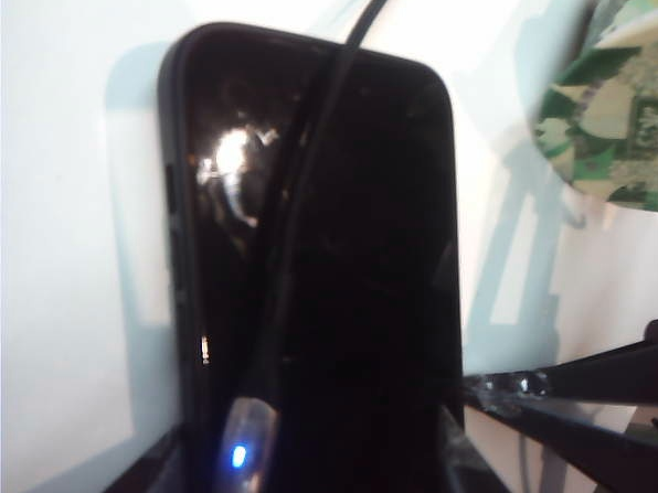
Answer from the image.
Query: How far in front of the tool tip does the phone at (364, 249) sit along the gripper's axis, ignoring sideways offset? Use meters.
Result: Approximately 0.036 m.
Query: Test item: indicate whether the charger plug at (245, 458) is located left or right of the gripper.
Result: Left.
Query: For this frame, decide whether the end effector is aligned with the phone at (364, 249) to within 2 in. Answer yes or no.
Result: Yes.
